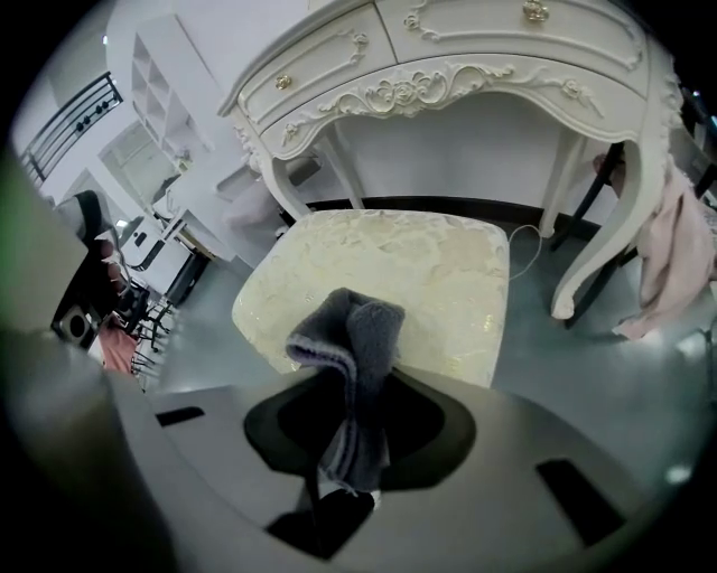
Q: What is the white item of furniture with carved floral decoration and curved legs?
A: It is an ornate table with drawers, in the style of a dressing table.
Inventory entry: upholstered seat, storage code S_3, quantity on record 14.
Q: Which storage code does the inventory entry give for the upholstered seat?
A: Storage code S_3.
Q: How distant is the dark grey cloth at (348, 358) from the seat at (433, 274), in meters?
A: 0.105 m
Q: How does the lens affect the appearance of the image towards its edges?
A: The image shows strong fisheye distortion, and its corners are darkened to black.
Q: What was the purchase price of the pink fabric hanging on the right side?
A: The purchase price of the pink fabric cannot be determined from the photograph.
